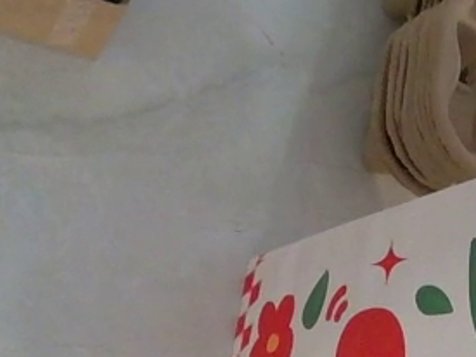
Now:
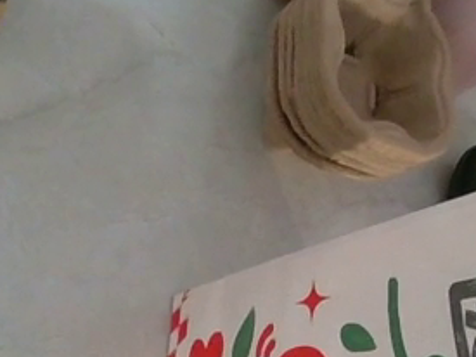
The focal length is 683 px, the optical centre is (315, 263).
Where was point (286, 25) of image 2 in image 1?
[400, 45]
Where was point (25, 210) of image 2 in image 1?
[120, 209]
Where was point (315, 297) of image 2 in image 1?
moved
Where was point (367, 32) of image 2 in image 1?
out of view
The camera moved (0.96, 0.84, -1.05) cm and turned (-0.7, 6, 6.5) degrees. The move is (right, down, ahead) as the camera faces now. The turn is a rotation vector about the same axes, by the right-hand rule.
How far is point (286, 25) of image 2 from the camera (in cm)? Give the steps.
In image 1: (400, 45)
Lens distortion: small
With the camera's turn undone = (400, 45) rotated by (0.7, -6, -6.5) degrees = (303, 33)
Parallax in x = 303 - 286 = 17 px
Pixels from centre = 303 - 315 = -12 px
Depth = (focal length × move right - pixels from centre × move ahead) / parallax = (683 × 0.96 - (-12) × (-1.05)) / 17 = (655.68 - 12.6) / 17 = 643.08 / 17 = 37.8 cm
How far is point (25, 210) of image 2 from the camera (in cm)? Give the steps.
In image 1: (120, 209)
Lens distortion: small
With the camera's turn undone = (120, 209) rotated by (0.7, -6, -6.5) degrees = (34, 226)
Parallax in y = 226 - 210 = 16 px
Pixels from centre = 226 - 263 = -37 px
Depth = (focal length × move down - pixels from centre × move ahead) / parallax = (683 × 0.84 - (-37) × (-1.05)) / 16 = (573.72 - 38.85) / 16 = 534.87 / 16 = 33.4 cm
